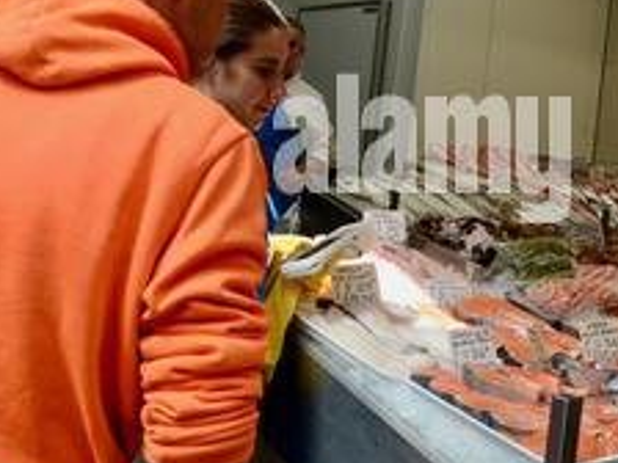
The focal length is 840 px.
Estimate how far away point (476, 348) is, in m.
1.86
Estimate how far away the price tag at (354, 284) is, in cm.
207.2
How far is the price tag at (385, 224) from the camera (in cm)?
263.1
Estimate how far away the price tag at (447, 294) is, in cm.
232.2
